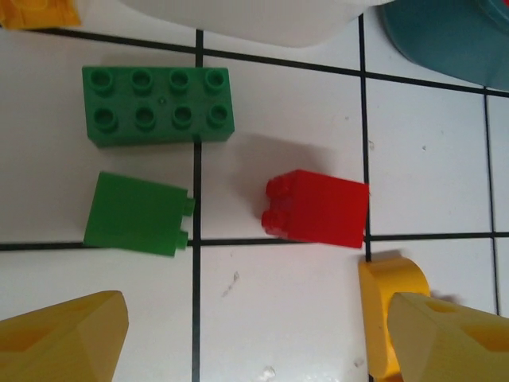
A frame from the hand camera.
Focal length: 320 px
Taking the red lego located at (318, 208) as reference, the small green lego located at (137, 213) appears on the left side in the photo.
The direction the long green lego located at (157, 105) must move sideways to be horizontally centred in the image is right.
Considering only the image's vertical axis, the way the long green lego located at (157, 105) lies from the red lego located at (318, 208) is up.
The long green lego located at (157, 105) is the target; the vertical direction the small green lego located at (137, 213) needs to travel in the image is up.
